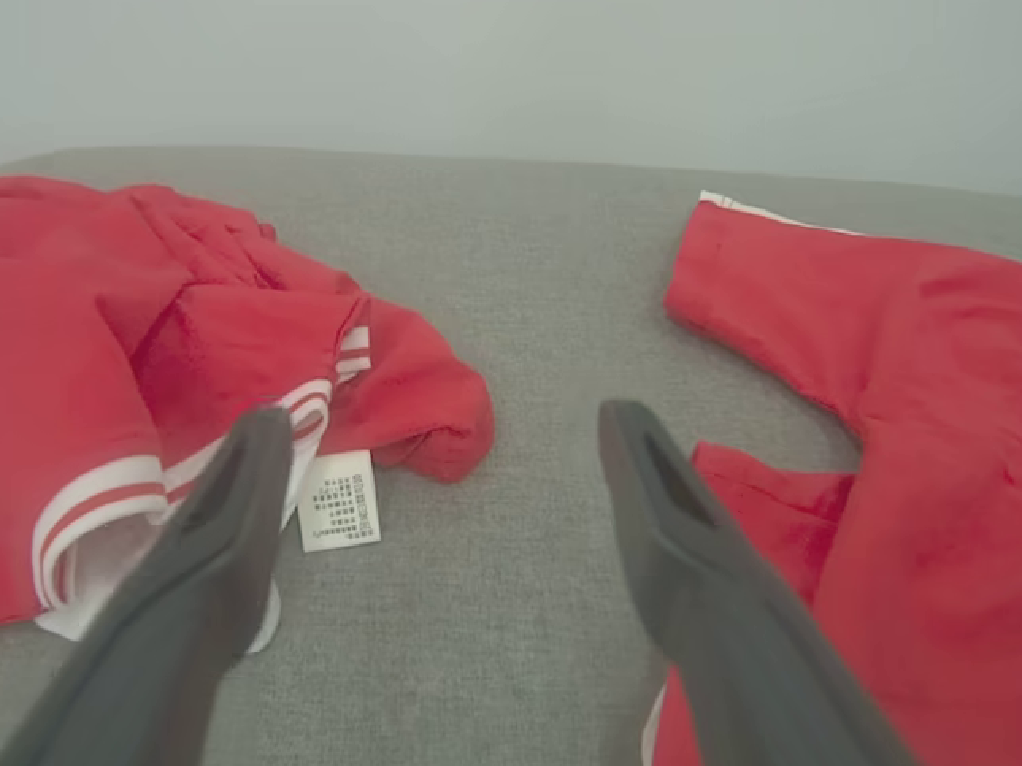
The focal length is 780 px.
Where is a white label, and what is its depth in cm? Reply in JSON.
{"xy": [337, 500], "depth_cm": 26.0}
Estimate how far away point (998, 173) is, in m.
0.718
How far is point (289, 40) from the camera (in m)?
0.643
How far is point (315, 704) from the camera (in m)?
0.225
